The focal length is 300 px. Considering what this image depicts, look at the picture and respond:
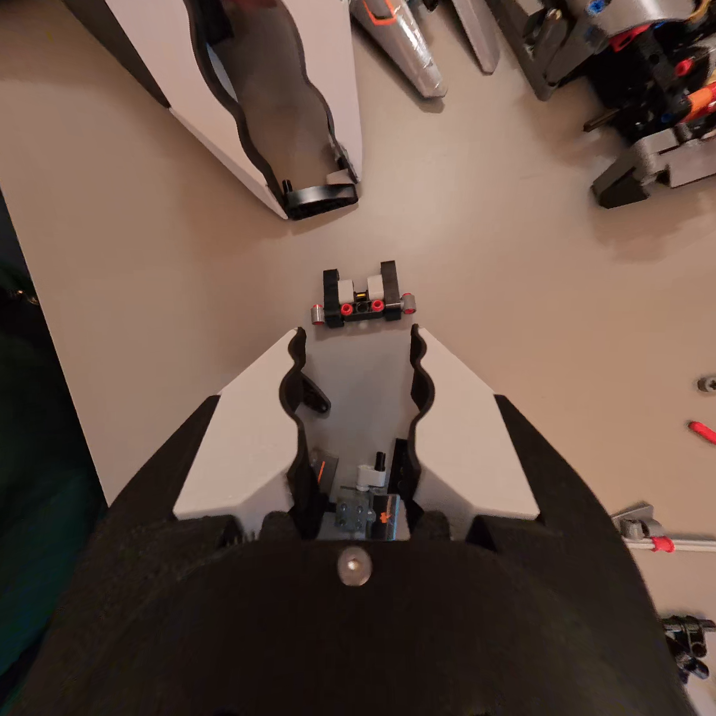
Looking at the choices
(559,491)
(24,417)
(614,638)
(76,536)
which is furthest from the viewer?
(76,536)

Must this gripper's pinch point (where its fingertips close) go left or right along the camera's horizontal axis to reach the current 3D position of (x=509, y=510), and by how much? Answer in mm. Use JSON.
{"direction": "right", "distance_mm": 31}

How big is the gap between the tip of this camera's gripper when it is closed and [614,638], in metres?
0.127

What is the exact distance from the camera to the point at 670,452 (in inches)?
6.02

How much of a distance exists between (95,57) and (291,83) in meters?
0.129

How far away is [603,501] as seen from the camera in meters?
0.156

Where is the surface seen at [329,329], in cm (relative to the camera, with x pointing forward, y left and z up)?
(17.2, 1.6, 1.7)

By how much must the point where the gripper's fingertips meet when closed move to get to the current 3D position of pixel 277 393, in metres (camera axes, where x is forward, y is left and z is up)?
(-0.062, 0.025, -0.026)

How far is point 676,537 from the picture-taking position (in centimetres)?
15.2

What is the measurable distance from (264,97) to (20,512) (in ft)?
0.935

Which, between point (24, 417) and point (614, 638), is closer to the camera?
point (614, 638)

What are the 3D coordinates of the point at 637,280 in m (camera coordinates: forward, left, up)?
(0.156, -0.145, 0.040)

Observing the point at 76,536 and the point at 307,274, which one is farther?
the point at 76,536

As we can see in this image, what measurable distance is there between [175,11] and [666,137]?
0.197m

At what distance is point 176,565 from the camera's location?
52 millimetres

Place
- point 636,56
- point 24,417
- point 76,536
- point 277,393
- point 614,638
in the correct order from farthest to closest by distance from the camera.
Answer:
point 76,536, point 24,417, point 636,56, point 277,393, point 614,638

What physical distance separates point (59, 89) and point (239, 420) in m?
0.268

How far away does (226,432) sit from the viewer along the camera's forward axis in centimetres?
7.9

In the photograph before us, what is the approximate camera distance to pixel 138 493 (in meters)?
0.064

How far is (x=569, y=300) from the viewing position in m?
0.159

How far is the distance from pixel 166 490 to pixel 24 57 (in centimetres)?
30.9

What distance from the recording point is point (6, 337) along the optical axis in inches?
7.56

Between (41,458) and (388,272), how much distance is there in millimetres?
242

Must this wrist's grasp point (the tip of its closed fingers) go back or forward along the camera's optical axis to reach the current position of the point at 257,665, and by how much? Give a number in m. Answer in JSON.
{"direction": "back", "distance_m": 0.113}

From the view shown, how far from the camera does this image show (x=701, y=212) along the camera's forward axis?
0.501 feet

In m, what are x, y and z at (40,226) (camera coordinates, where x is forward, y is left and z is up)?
(0.191, 0.201, 0.084)
